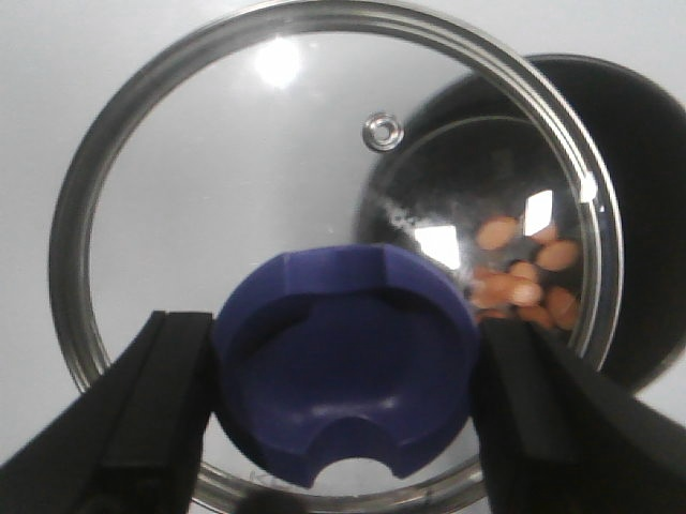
(1) how far is it the spot at [72, 60] to the spot at [386, 495]
In centimetres, please. No need to be exact. Digits only.
Solution: 30
(2) Can you measure the spot at [578, 60] to the spot at [486, 310]? In centimetres, please. No need to be exact. Digits only.
Solution: 15
(3) ok so the spot at [609, 280] and the spot at [578, 60], which one is further away from the camera in this shot
Solution: spot at [578, 60]
(4) Estimate the real-world distance between the spot at [164, 248] and the spot at [609, 280]. In centimetres, please. No need to be exact. Digits only.
Solution: 25
(5) Less than 10 centimeters between the lens and the spot at [164, 248]? Answer yes or no.
Solution: no
(6) How far is the spot at [486, 310] from me, looking through this camera? In centimetres, please. No need to be exact. Digits only.
Solution: 32
